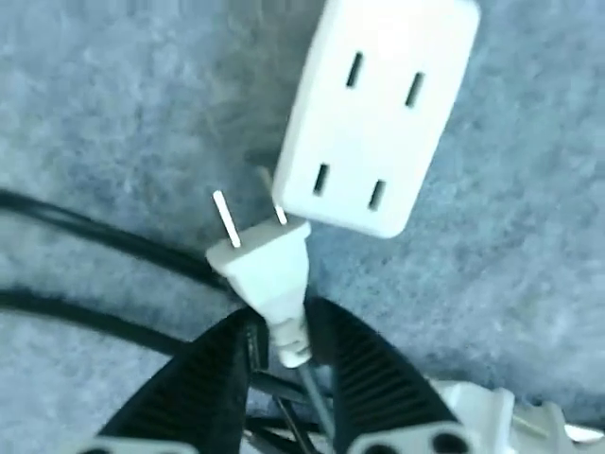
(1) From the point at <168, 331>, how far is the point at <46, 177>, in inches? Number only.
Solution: 2.0
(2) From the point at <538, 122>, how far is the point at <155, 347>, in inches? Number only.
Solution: 4.6
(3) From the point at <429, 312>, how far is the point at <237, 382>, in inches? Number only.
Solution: 2.3
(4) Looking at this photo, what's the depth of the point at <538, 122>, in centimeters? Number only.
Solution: 10.4
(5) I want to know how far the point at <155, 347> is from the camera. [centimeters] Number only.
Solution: 12.0
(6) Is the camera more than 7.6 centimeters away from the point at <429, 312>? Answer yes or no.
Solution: yes
